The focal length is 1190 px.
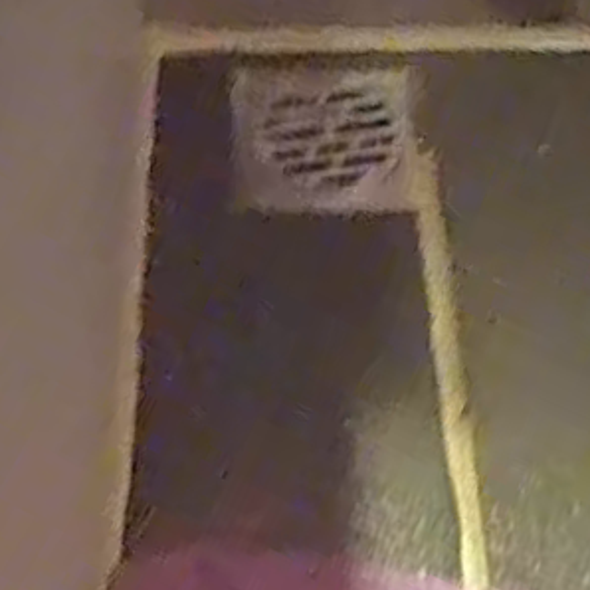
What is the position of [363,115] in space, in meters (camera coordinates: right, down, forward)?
(0.039, -0.103, 0.676)

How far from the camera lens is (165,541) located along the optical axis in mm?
524

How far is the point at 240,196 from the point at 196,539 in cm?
20.3

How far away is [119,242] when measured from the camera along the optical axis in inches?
25.22

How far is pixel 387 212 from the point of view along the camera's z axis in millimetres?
647

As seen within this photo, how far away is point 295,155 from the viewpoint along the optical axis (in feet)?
2.186

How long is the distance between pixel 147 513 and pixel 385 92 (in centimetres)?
28.4

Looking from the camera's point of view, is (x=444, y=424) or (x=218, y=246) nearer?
(x=444, y=424)

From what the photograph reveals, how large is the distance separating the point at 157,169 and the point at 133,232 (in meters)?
0.038

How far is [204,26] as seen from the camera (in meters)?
0.698

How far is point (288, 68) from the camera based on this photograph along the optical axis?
0.698 meters

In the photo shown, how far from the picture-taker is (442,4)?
2.378ft

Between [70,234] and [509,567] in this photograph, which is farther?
[70,234]

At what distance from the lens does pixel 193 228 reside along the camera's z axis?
0.644m

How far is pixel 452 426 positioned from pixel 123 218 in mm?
212

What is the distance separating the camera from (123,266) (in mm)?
638

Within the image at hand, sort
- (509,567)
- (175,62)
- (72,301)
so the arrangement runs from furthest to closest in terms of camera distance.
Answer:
(175,62), (72,301), (509,567)

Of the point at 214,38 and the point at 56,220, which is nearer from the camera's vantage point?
the point at 56,220

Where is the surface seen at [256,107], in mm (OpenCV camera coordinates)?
(-22, -108, 684)

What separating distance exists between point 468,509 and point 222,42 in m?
0.318

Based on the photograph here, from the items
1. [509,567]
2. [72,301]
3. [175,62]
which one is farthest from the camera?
[175,62]

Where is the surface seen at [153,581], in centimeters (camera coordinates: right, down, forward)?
(-5.9, 12.0, 51.1)

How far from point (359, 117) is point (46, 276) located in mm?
196
